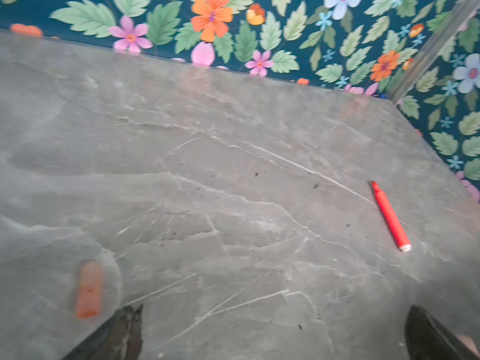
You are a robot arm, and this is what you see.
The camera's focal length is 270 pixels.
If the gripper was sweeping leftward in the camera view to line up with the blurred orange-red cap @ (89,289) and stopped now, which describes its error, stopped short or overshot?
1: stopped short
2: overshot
1
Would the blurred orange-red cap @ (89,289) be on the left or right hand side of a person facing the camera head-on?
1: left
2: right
2
